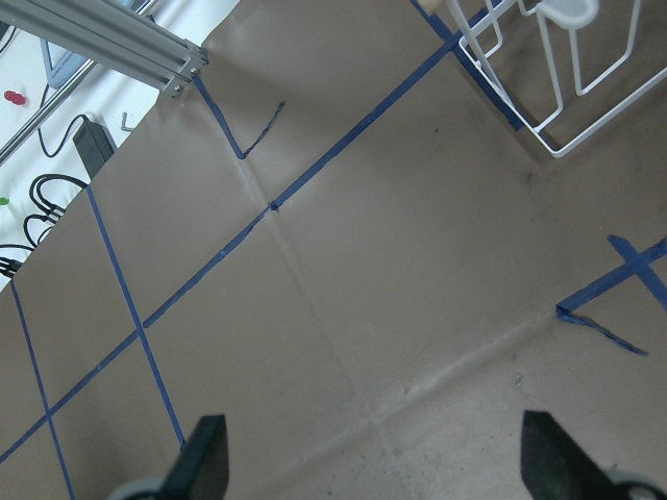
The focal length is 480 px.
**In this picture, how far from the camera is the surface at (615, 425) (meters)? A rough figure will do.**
Along the camera's viewing axis, the surface at (615, 425) is 0.35 m out.

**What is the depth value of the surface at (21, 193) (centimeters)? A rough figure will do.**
From the viewpoint of this photo, the surface at (21, 193) is 94 cm away.

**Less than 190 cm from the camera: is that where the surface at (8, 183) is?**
yes

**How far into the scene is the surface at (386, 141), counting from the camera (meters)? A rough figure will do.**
The distance between the lens and the surface at (386, 141) is 0.46 m.

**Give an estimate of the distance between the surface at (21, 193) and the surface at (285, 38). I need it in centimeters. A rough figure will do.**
Straight-line distance, the surface at (21, 193) to the surface at (285, 38): 70 cm.

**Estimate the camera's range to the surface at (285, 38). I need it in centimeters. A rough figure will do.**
The surface at (285, 38) has a depth from the camera of 53 cm.

